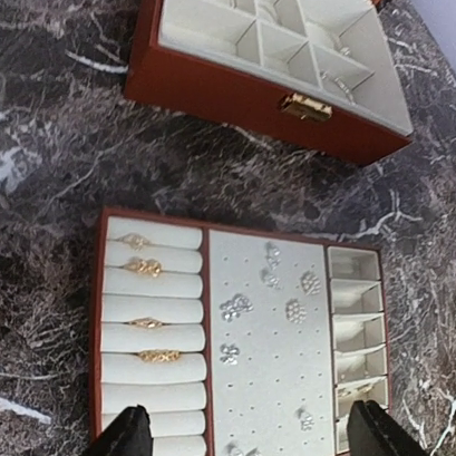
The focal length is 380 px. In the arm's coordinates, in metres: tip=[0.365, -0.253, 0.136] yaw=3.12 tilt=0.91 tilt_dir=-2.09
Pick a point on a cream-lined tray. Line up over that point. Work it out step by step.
Cream-lined tray: pixel (245, 336)
Spot straight below the gripper: (144, 389)
Offset right in the picture ≈ 0.058 m
Offset up in the picture ≈ 0.029 m
Picture right, in the arm's axes = (cos(yaw), sin(yaw)) = (cos(3.12), sin(3.12)) = (-1.000, 0.022)
Picture up, in the arm's axes = (-sin(yaw), cos(yaw)) = (-0.022, -1.000)
Move = offset right * picture right + offset up * picture up = 0.058 * (-1.000, 0.022) + 0.029 * (-0.022, -1.000) = (-0.059, -0.028) m
New position = tip + move = (0.365, -0.253) + (-0.059, -0.028) = (0.306, -0.281) m
Distance to move = sqrt((-0.059)^2 + (-0.028)^2) = 0.065 m
Already lined up (within 0.02 m)? 0.065 >= 0.02, so no
